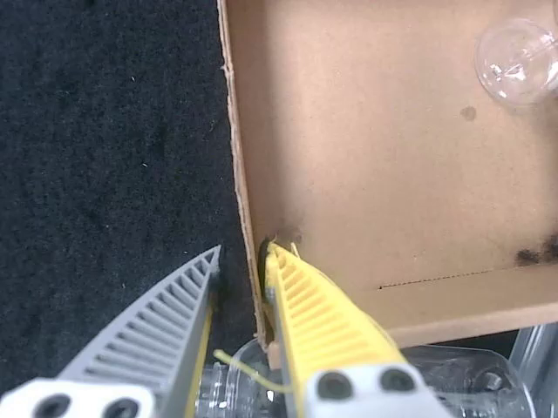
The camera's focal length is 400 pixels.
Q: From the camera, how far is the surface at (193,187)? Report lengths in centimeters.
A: Estimated at 16.0 centimeters.
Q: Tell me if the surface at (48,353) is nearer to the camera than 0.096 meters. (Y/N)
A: N
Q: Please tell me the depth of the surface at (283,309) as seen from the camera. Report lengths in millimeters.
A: 105 millimeters.
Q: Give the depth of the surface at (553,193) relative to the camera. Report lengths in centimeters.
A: Its depth is about 16.9 centimeters.
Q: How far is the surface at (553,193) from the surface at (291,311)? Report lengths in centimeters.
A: About 13.6 centimeters.
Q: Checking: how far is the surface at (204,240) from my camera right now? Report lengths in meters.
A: 0.158 meters from the camera.
